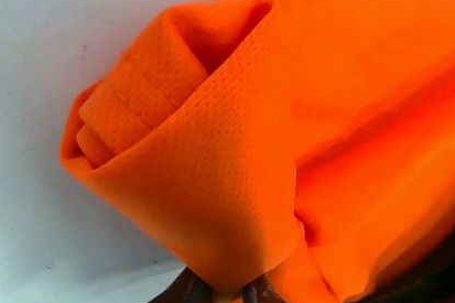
From the jaws, how far left or right is the fabric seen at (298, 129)?
=> Right: 0.9 in.
How far from the camera would you say the fabric is?
=> 5.3 in.
